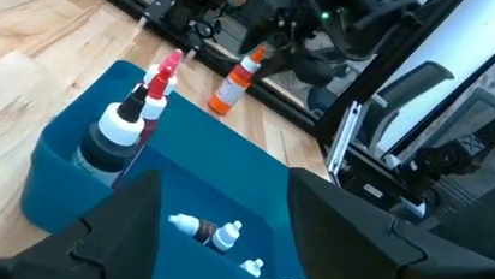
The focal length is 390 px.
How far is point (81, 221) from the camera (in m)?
0.074
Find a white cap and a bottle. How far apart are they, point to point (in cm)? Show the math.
White cap: at (121, 130), depth ≈ 24.9 cm
Bottle: at (106, 150), depth ≈ 25.2 cm
Gap in the image plane ≈ 1.7 cm
Depth gap = 25.2 − 24.9 = 0.3 cm
Straight-line distance = √(gap in the image plane² + depth gap²) = √(1.7² + 0.3²) = 1.7 cm
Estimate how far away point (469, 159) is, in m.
0.759
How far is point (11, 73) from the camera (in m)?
0.388
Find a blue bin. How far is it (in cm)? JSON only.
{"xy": [215, 190], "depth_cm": 43.9}
